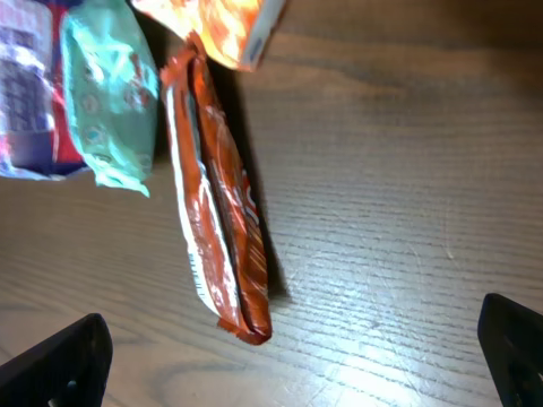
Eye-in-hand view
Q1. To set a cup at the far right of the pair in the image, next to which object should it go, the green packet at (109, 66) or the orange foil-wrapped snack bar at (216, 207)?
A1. the orange foil-wrapped snack bar

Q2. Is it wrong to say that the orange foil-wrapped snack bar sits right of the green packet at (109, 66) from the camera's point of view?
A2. no

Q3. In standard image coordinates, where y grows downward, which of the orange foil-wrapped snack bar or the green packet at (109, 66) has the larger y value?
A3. the orange foil-wrapped snack bar

